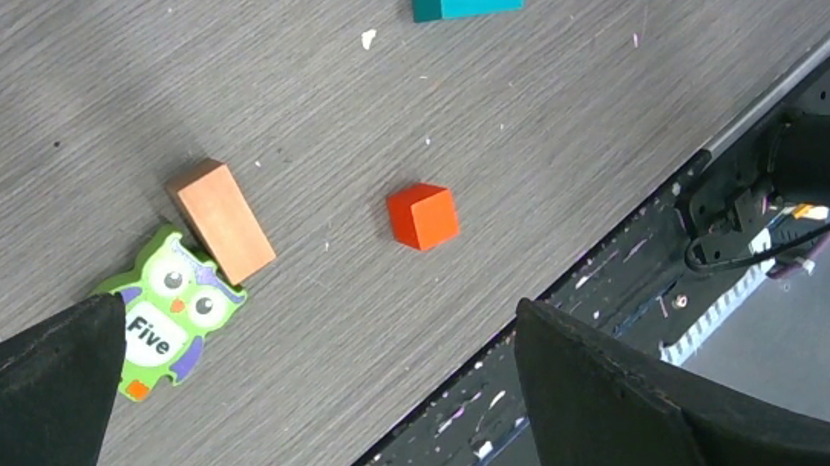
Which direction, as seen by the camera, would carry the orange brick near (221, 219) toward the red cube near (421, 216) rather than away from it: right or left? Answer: right
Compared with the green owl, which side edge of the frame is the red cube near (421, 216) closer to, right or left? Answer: right
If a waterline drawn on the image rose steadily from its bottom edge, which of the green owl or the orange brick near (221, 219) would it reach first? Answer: the green owl
